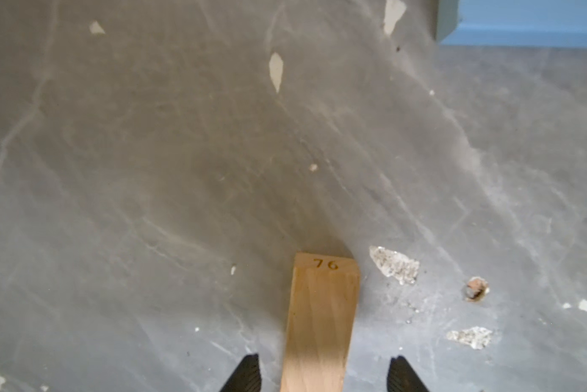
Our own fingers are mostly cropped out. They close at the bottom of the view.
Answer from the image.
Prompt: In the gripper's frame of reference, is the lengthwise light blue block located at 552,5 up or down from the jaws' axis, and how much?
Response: 10.1 cm up

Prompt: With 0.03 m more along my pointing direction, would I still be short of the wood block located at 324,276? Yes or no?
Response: No

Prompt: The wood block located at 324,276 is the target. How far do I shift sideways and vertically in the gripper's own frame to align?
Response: 0.2 cm right; 2.4 cm up

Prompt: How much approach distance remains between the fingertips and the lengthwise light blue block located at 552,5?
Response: About 4.0 cm

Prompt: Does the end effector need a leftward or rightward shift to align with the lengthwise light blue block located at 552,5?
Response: Right

